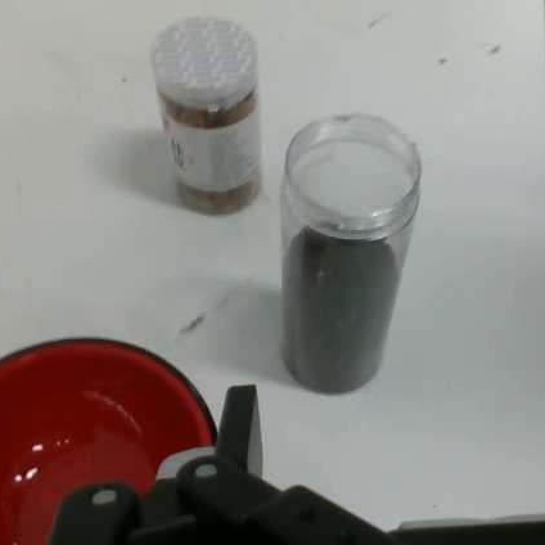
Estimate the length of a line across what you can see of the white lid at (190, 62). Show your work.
Physical size ≈ 6.1 cm
Endpoints: (152, 62), (256, 62)
Apparent size = 256 - 152 = 104 px
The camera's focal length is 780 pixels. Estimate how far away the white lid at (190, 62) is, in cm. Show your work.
Distance = focal length × physical size / apparent size = 780 × 6.1 / 104 = 45.8 cm
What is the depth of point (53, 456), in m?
0.438
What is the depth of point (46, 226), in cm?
53.7
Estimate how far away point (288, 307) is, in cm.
42.4
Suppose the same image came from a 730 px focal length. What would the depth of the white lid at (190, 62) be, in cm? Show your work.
Distance = focal length × physical size / apparent size = 730 × 6.1 / 104 = 42.8 cm
